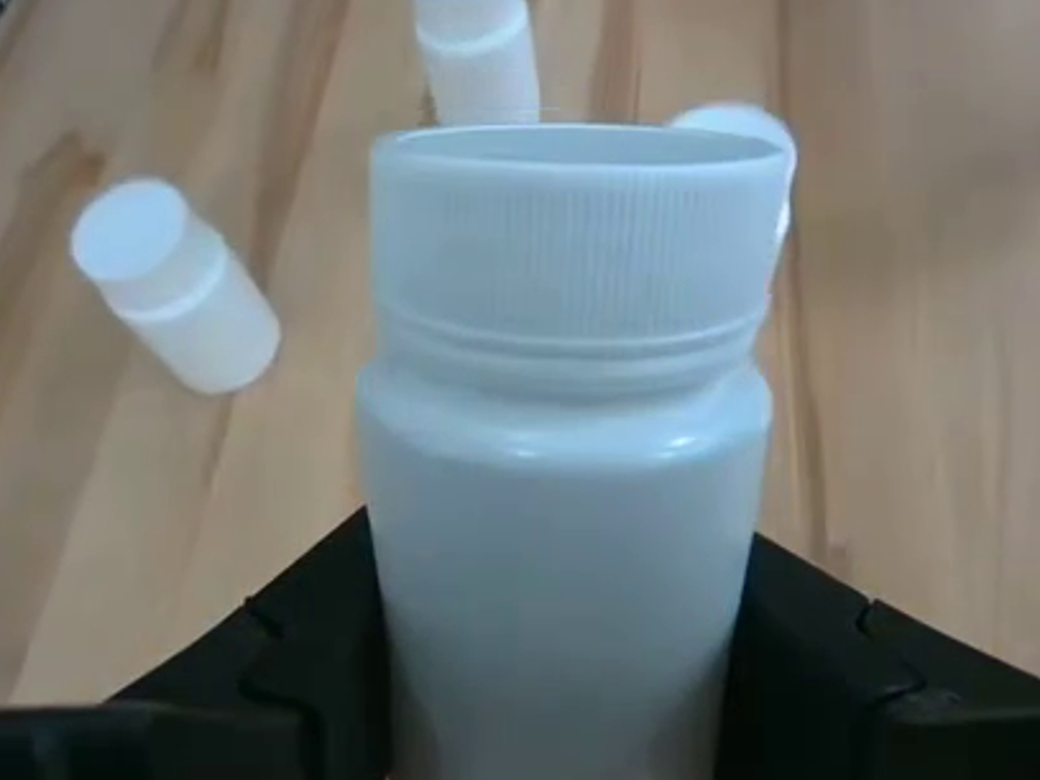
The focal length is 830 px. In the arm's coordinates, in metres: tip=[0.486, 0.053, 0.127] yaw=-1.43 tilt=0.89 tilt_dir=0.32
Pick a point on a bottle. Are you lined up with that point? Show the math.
Bottle: pixel (565, 469)
Spot straight below the gripper: (556, 540)
Gap right in the picture ≈ 0.006 m
Gap up in the picture ≈ -0.013 m, after correcting for the viewing angle (in raw pixels, the point is above the landing spot)
Picture right, in the arm's axes = (cos(yaw), sin(yaw)) = (cos(-1.43), sin(-1.43)) = (0.140, -0.990)
Picture up, in the arm's axes = (-sin(yaw), cos(yaw)) = (0.990, 0.140)
Move = gap right · picture right + gap up · picture up = 0.006 · (0.140, -0.990) + (-0.013) · (0.990, 0.140) = (-0.012, -0.008) m
Target = tip + move = (0.486, 0.053) + (-0.012, -0.008) = (0.474, 0.045) m
Length of the move = √((-0.012)² + (-0.008)²) = 0.014 m
Lined up (within 0.02 m)? 0.014 < 0.02, so yes
